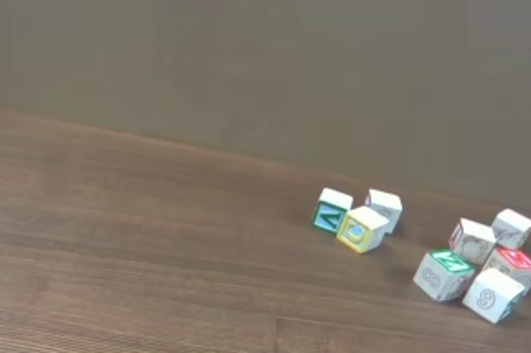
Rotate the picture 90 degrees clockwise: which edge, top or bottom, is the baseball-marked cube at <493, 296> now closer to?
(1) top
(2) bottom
2
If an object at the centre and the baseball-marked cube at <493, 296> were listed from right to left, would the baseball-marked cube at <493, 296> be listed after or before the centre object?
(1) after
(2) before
2
